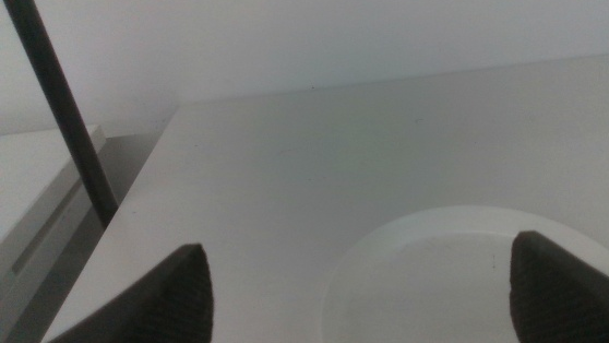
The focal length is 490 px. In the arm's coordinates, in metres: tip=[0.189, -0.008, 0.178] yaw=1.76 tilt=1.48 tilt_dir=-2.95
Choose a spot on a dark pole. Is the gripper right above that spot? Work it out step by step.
Dark pole: pixel (20, 4)
Where the gripper would land: below the image
Error right in the image ≈ -0.239 m
Error up in the image ≈ 0.280 m
Image right, in the arm's axes = (cos(yaw), sin(yaw)) = (cos(1.76), sin(1.76)) = (-0.188, 0.982)
Image up, in the arm's axes = (-sin(yaw), cos(yaw)) = (-0.982, -0.188)
Move = error right × image right + error up × image up = -0.239 × (-0.188, 0.982) + 0.280 × (-0.982, -0.188) = (-0.230, -0.287) m
Target = tip + move = (0.189, -0.008) + (-0.230, -0.287) = (-0.041, -0.295) m
Distance to move = √((-0.230)² + (-0.287)²) = 0.368 m
Lined up (within 0.02 m)? 0.368 ≥ 0.02, so no
